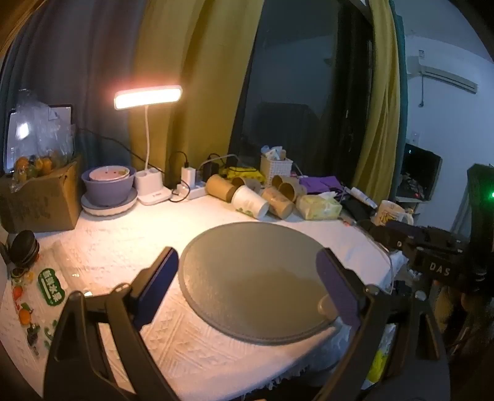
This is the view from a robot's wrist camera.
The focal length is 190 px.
- If someone meant to list the white cup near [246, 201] and the desk lamp from left to right but mistakenly went right to left, which would they name first, the white cup or the desk lamp?
- the white cup
- If a tool must reach the white cup from the side facing the desk lamp, is that right or left, from the camera's view?
- left
- Scanning sideways across the image, starting from which edge, right or left, would the plate near [96, 210] turn up later?
- right
